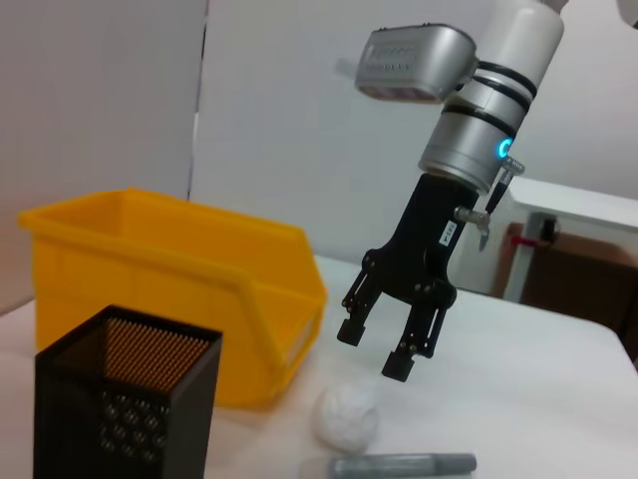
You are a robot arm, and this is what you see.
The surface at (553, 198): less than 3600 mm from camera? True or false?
True.

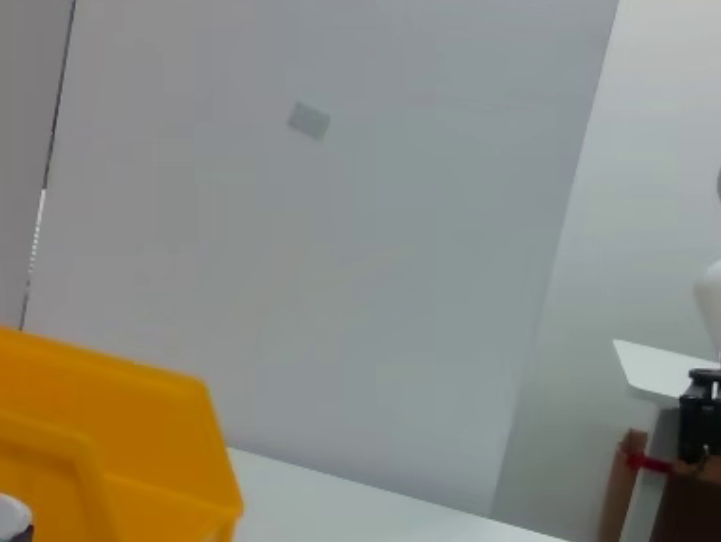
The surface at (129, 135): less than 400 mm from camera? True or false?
False.

